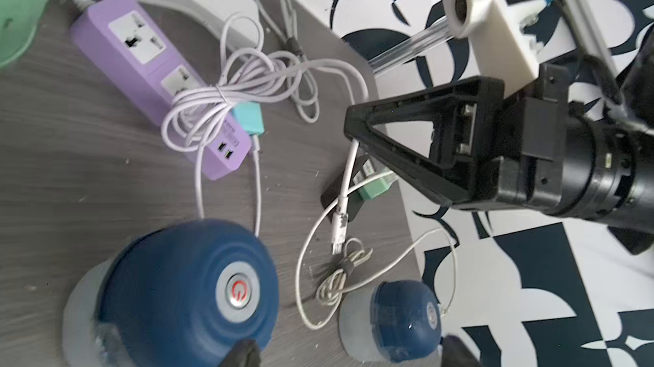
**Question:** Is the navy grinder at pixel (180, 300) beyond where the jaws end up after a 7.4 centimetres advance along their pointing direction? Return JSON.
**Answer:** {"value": false}

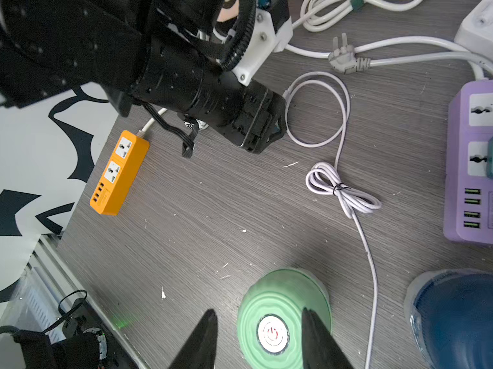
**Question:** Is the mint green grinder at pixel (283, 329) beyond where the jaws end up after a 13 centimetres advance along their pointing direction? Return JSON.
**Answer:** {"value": false}

